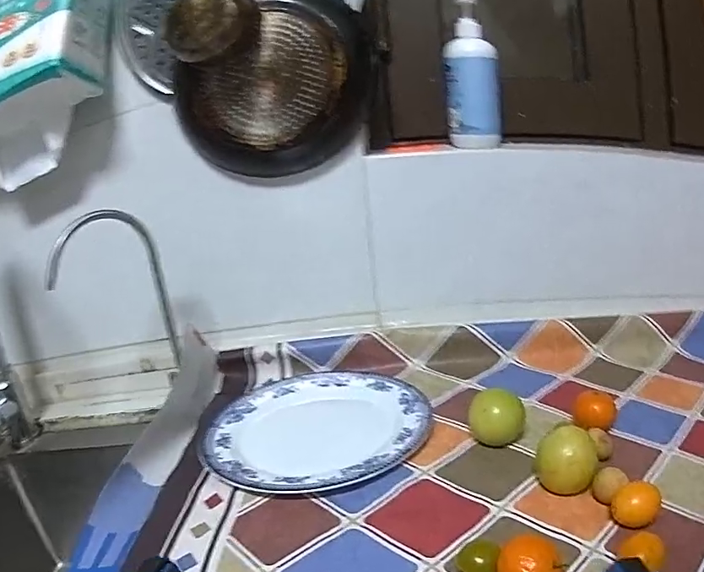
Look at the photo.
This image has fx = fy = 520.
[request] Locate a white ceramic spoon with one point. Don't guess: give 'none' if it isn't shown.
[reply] none
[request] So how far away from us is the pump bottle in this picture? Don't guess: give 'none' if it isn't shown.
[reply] Roughly 55.7 centimetres.
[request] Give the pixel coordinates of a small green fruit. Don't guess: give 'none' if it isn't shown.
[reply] x=477, y=560
